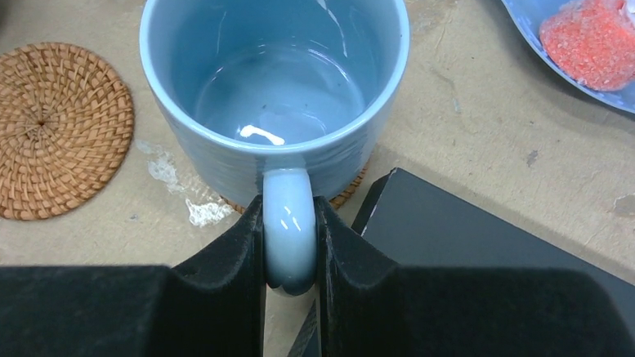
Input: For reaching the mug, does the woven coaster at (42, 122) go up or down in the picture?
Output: up
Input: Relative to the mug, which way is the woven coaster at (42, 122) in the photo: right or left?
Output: left
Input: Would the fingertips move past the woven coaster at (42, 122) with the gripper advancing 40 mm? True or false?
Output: false
